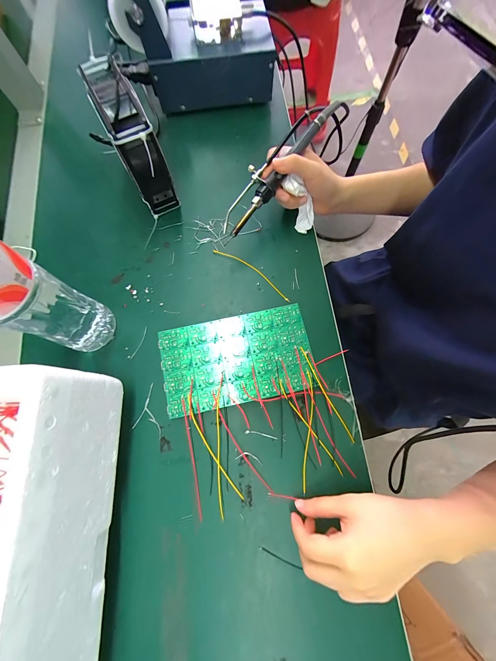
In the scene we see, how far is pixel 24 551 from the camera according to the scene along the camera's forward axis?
15.5 centimetres

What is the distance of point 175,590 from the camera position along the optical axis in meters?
0.252

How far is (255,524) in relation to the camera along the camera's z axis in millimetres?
268

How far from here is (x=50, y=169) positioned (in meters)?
0.391

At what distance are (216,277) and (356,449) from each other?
0.270 m

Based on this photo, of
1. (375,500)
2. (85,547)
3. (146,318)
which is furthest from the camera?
(146,318)

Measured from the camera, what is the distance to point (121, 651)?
0.238m

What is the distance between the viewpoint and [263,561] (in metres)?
0.259

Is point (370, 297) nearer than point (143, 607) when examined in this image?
No

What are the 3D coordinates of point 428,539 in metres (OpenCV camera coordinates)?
(0.148, 0.172, 0.208)

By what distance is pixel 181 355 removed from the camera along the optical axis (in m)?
0.301

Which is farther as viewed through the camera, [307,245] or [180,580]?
[307,245]

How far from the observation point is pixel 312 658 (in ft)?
0.795

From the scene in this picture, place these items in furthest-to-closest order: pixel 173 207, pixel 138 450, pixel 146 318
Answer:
pixel 173 207 > pixel 146 318 > pixel 138 450

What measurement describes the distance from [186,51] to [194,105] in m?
0.064

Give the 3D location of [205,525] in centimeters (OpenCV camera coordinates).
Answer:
(-4.5, 20.7, 26.9)

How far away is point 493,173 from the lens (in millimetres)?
210

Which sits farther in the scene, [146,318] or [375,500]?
[146,318]

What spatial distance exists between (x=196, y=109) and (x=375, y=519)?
0.593 m

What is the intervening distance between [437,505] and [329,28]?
1.545m

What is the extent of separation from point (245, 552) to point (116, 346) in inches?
10.68

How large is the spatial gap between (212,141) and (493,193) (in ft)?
1.271

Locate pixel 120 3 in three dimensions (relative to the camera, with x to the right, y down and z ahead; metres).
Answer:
(-0.146, -0.375, 0.291)
